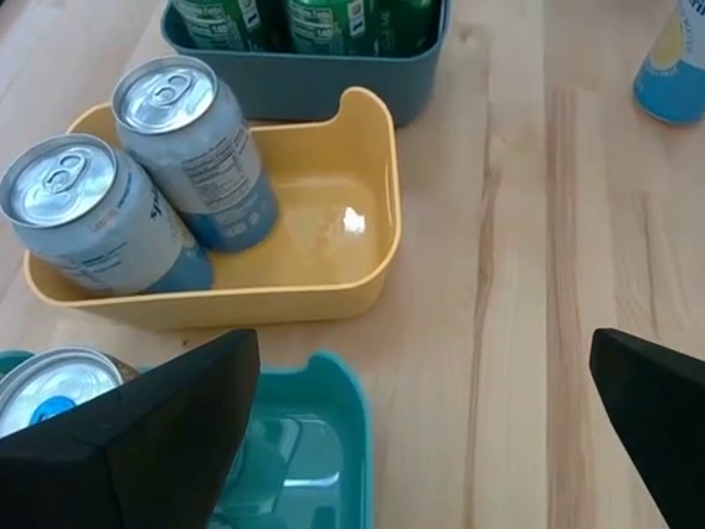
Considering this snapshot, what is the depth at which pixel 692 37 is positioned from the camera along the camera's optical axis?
12.30 inches

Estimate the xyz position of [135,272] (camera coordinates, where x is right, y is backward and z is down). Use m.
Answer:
(-0.114, -0.260, 0.004)

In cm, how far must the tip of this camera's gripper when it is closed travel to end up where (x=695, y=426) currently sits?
5.2

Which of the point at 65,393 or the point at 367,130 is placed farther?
the point at 367,130

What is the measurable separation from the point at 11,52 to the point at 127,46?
11.0 centimetres

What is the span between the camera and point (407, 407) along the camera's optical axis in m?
0.291

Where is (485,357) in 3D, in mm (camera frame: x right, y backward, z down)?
(86, -301, 60)

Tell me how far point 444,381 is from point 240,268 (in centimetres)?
16.1

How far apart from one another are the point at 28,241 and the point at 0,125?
0.278 m

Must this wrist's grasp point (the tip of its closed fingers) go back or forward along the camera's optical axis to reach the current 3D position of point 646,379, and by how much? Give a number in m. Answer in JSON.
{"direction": "back", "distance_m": 0.025}

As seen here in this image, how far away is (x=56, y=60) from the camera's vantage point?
469 millimetres

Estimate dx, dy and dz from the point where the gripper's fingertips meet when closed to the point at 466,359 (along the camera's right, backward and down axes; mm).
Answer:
(55, -193, 41)

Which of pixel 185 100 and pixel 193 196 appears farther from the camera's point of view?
pixel 193 196

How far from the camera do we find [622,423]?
0.300 ft

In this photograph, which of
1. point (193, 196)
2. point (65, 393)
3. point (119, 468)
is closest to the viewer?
point (119, 468)

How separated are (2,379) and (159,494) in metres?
0.143

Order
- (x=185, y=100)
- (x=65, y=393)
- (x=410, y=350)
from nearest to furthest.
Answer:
(x=65, y=393) < (x=185, y=100) < (x=410, y=350)

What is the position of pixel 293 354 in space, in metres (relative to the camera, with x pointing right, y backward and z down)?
(-0.038, -0.314, 0.059)

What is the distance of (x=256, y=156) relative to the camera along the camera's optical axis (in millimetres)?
301

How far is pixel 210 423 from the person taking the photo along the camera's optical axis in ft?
0.279

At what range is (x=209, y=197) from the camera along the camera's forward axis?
0.283m

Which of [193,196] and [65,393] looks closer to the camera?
[65,393]

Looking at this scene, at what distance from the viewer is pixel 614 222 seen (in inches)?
13.28

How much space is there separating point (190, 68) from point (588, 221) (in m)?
0.282

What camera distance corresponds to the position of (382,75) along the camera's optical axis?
341mm

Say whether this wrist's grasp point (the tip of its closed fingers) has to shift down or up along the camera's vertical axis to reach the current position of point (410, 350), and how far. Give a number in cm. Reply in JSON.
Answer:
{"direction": "down", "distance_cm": 3.6}

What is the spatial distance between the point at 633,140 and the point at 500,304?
0.190 metres
